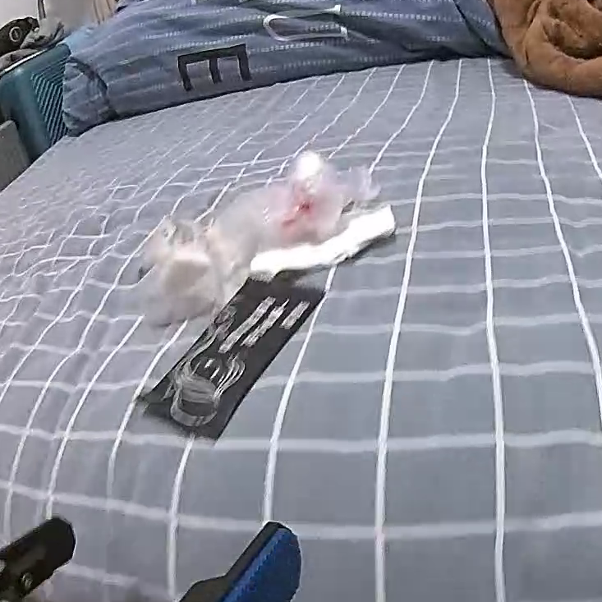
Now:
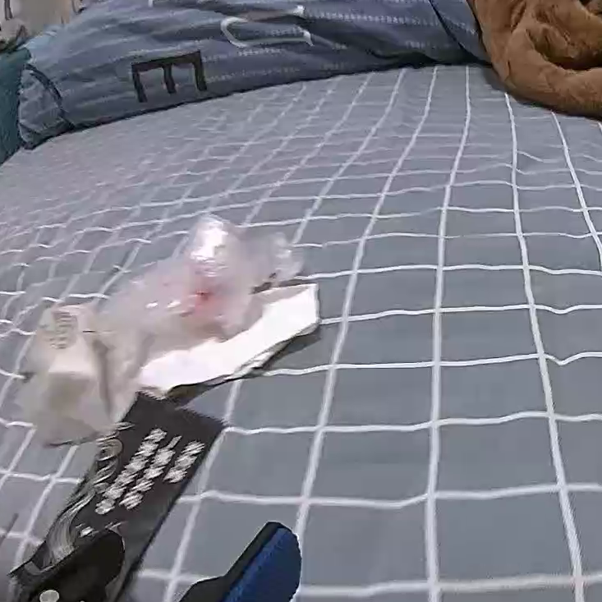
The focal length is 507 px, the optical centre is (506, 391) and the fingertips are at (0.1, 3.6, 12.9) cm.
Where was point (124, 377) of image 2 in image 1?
[231, 271]
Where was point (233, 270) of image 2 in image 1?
[329, 190]
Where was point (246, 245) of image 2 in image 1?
[336, 174]
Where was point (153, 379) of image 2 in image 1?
[261, 265]
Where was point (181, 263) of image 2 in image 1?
[283, 186]
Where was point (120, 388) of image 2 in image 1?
[228, 278]
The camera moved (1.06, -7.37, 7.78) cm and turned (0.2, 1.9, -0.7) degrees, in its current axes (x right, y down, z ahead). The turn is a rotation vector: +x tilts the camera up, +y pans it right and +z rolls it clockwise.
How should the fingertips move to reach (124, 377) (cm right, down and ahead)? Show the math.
Same point in image 1: (231, 271)
Lens distortion: too large to triangulate
Depth ≈ 20.6 cm
Right of the camera ≈ -19.6 cm
Down from the camera ≈ -0.7 cm
Offset = (right, down, depth) - fingertips = (-19.6, -0.7, 20.6) - (0.1, 3.6, 12.9) = (-19.7, -4.3, 7.7) cm
Would the fingertips close on that exact spot? no
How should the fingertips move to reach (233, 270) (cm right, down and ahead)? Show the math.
Same point in image 1: (329, 190)
Lens distortion: too large to triangulate
Depth ≈ 22.4 cm
Right of the camera ≈ -13.8 cm
Down from the camera ≈ -6.1 cm
Offset = (right, down, depth) - fingertips = (-13.8, -6.1, 22.4) - (0.1, 3.6, 12.9) = (-13.9, -9.7, 9.5) cm
Would the fingertips close on that exact spot? no
